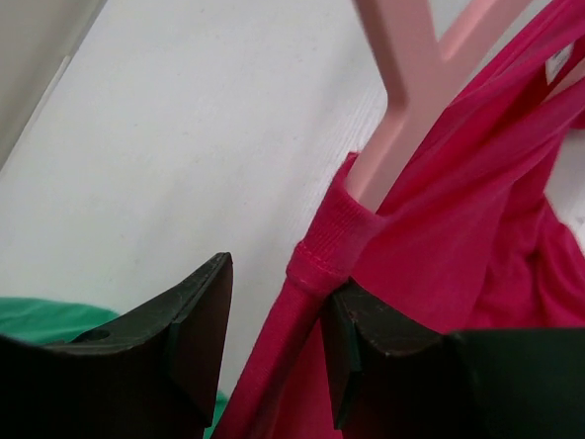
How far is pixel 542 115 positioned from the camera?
0.666ft

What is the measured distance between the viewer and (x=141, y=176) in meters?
0.42

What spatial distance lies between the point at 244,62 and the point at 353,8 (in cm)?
12.9

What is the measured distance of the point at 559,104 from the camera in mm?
205

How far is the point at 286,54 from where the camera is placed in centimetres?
41.3

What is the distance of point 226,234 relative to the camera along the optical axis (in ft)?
1.23

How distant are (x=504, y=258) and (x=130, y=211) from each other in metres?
0.35

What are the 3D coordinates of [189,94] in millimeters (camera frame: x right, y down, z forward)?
(-115, -139, 430)

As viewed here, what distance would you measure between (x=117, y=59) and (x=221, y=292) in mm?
450

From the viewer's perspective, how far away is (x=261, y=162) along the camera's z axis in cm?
38.7

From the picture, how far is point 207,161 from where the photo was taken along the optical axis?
40.2cm

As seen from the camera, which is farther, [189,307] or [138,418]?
[189,307]

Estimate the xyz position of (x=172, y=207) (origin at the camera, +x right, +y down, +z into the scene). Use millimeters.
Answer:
(-124, -13, 397)

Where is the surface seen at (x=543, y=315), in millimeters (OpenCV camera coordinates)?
(181, 69, 277)

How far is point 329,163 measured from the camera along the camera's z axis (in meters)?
0.37

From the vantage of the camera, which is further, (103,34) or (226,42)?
(103,34)

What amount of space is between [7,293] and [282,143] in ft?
1.13

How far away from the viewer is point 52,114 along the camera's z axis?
1.547ft

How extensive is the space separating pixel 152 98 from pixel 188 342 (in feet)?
1.36

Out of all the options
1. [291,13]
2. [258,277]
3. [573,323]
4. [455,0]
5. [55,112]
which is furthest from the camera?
[55,112]

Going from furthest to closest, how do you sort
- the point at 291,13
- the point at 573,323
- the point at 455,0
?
the point at 291,13
the point at 455,0
the point at 573,323

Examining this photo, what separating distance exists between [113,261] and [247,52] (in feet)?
0.88

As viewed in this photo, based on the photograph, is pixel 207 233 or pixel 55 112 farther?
pixel 55 112
